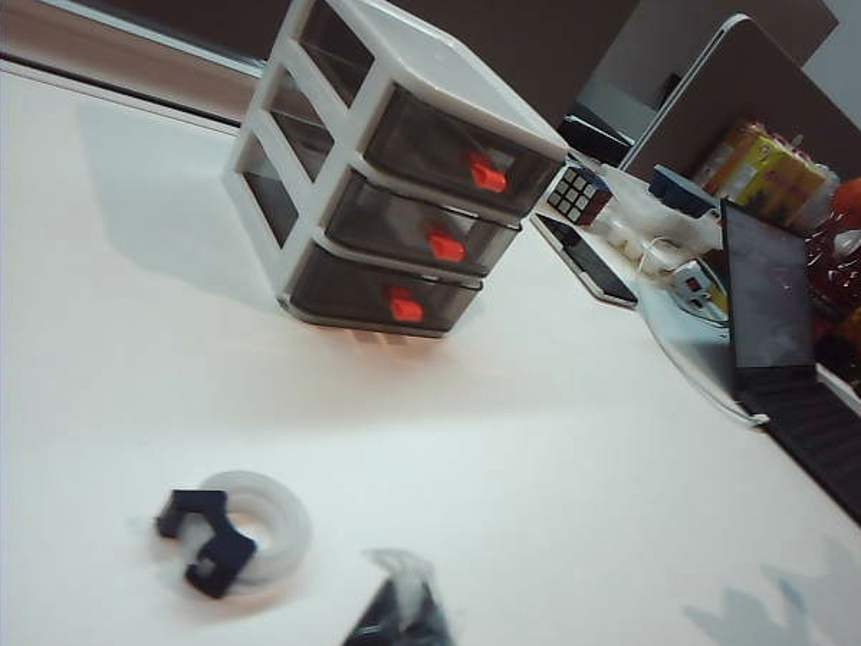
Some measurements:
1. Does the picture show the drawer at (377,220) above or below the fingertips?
above
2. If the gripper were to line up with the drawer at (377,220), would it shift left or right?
left
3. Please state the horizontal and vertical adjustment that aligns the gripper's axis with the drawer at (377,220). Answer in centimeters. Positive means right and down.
-4.7, 3.8
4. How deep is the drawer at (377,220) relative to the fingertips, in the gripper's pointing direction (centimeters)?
29.3
